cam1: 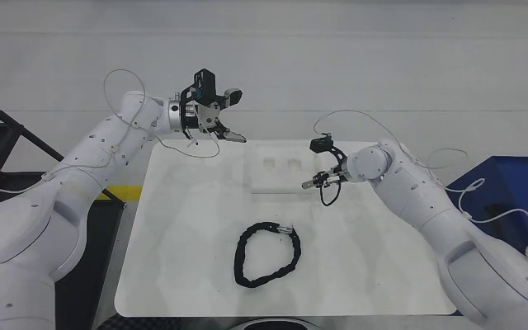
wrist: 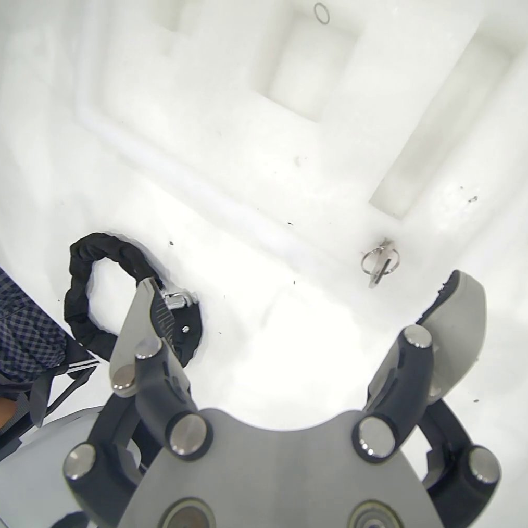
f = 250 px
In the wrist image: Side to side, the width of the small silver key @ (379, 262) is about 2 centimetres.
